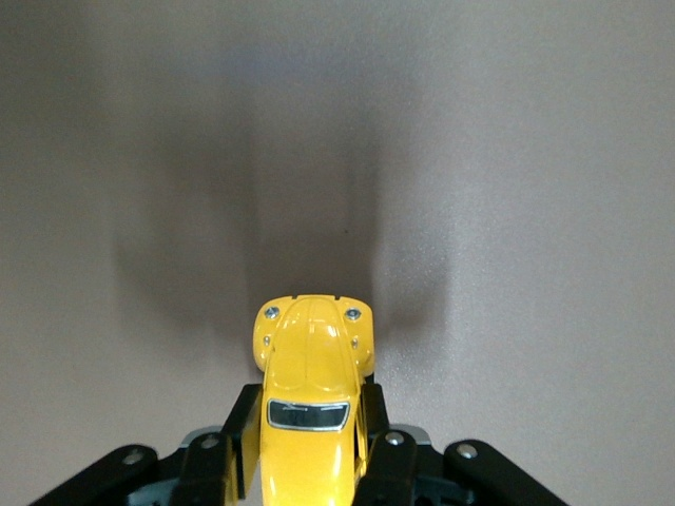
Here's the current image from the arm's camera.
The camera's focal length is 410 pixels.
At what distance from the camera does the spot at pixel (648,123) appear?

approx. 0.158 meters

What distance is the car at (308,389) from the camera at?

approx. 0.138 meters

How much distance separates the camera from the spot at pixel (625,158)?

approx. 0.160 meters

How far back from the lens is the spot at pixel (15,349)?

approx. 0.182 meters

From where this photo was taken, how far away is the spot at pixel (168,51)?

approx. 0.161 meters

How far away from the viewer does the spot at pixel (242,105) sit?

approx. 0.163 meters

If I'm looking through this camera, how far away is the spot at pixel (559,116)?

approx. 0.159 meters

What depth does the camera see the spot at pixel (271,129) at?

approx. 0.164 meters

